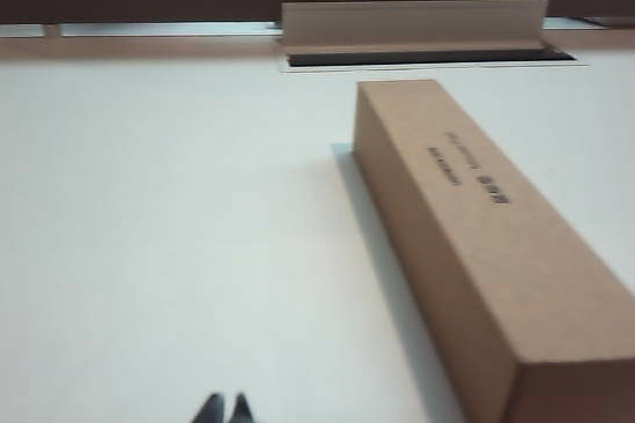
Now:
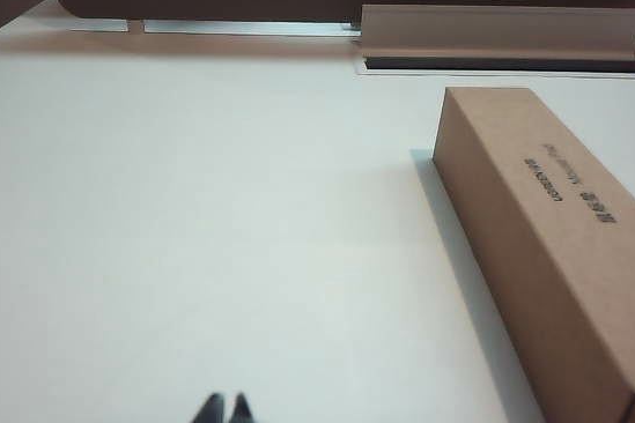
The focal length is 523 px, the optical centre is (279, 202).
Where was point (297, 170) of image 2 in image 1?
[220, 170]
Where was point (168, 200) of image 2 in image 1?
[86, 209]
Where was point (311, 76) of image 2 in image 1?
[235, 76]
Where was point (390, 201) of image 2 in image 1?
[311, 196]
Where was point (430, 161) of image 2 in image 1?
[350, 154]
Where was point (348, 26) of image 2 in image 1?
[271, 24]
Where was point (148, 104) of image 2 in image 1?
[65, 111]
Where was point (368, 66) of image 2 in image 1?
[291, 64]
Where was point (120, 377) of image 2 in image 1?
[35, 395]
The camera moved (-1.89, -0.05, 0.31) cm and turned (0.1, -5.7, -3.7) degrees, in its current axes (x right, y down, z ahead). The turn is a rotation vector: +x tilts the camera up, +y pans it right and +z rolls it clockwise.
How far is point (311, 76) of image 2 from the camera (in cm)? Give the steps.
Same point in image 1: (235, 76)
Lens distortion: small
With the camera's turn undone = (235, 76) rotated by (-0.1, 5.7, 3.7) degrees = (295, 76)
Parallax in x = 295 − 311 = -16 px
Pixels from centre = 295 − 279 = 16 px
Depth = (focal length × move right − pixels from centre × move ahead) ÷ parallax = (523 × (-1.89) − 16 × 0.31) ÷ (-16) = (-988.47 − 4.96) ÷ (-16) = -993.43 ÷ (-16) = 62.1 cm
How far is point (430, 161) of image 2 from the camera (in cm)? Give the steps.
Same point in image 1: (350, 154)
Lens distortion: small
With the camera's turn undone = (350, 154) rotated by (-0.1, 5.7, 3.7) degrees = (407, 160)
Parallax in x = 407 − 430 = -23 px
Pixels from centre = 407 − 279 = 128 px
Depth = (focal length × move right − pixels from centre × move ahead) ÷ parallax = (523 × (-1.89) − 128 × 0.31) ÷ (-23) = (-988.47 − 39.68) ÷ (-23) = -1028.15 ÷ (-23) = 44.7 cm
